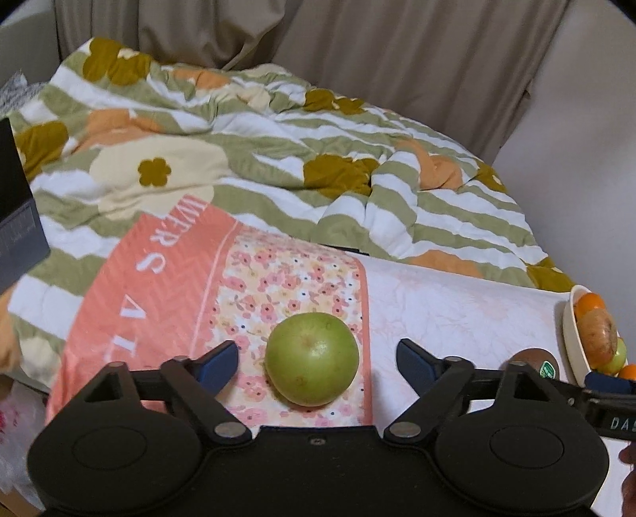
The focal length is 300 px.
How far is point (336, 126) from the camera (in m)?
0.785
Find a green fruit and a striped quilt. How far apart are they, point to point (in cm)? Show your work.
Green fruit: pixel (312, 358), depth ≈ 14.1 cm
Striped quilt: pixel (124, 133), depth ≈ 48.5 cm
Difference across the image ≈ 54.3 cm
Depth difference = 48.5 - 14.1 = 34.4 cm
Distance = √(difference across the image² + depth difference²) = √(54.3² + 34.4²) = 64.3 cm
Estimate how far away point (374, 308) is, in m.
0.220
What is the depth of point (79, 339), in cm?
12.9
